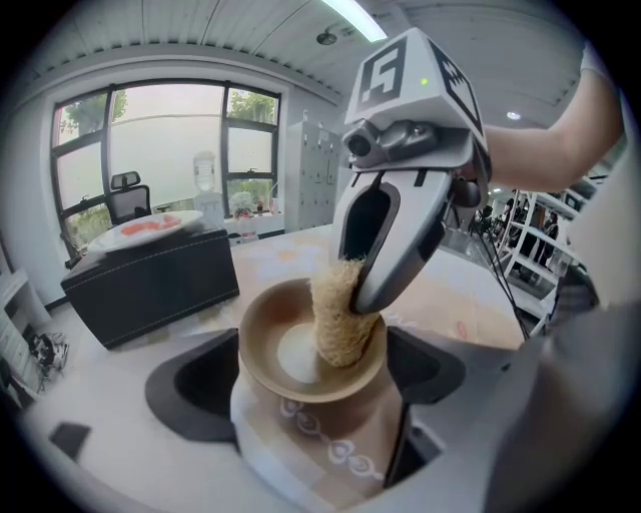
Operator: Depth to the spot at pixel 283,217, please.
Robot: 259.4 centimeters
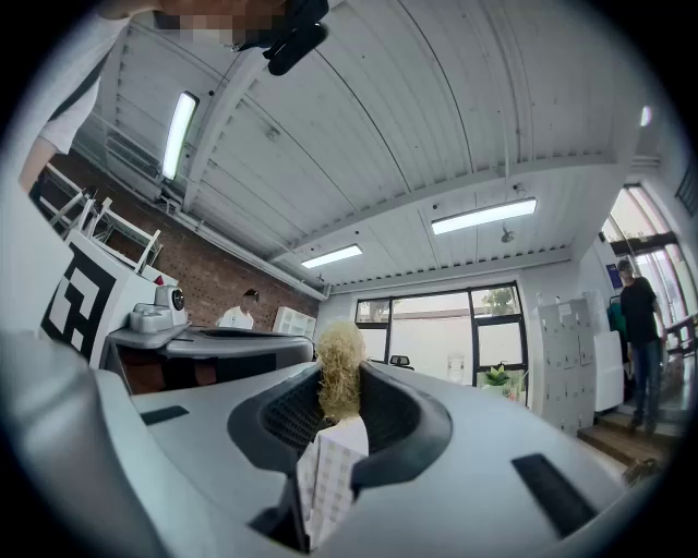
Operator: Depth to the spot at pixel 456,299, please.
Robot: 298.0 centimeters
